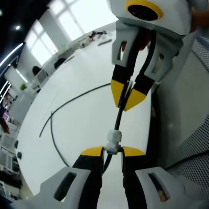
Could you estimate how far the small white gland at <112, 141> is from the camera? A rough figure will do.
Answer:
105 mm.
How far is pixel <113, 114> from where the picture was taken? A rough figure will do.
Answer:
277 mm.
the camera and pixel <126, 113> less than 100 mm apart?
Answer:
No.
